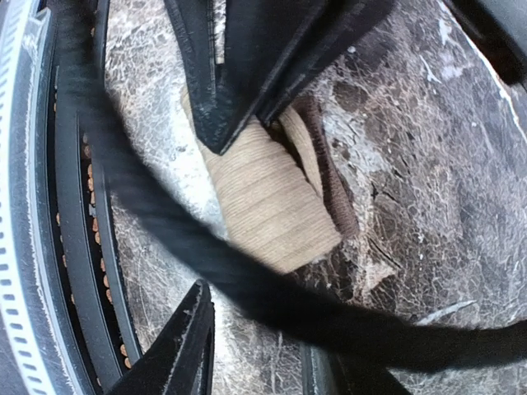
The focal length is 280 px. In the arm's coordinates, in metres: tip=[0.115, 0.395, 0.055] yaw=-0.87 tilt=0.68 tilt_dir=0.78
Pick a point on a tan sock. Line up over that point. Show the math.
Tan sock: at (277, 218)
Going straight down, the gripper lands at: (265, 271)
Offset right in the image: about 0.004 m
Offset up in the image: about 0.024 m
Image right, in the arm's axes = (cos(yaw), sin(yaw)) = (cos(-0.87), sin(-0.87)) = (0.645, -0.764)
Image up, in the arm's axes = (-sin(yaw), cos(yaw)) = (0.764, 0.645)
Move = offset right * image right + offset up * image up = 0.004 * (0.645, -0.764) + 0.024 * (0.764, 0.645) = (0.021, 0.012) m
New position = tip + move = (0.115, 0.395) + (0.021, 0.012) = (0.136, 0.407) m
Distance to move = sqrt(0.021^2 + 0.012^2) = 0.024 m
Lined up before the move (within 0.02 m)? 0.024 >= 0.02, so no
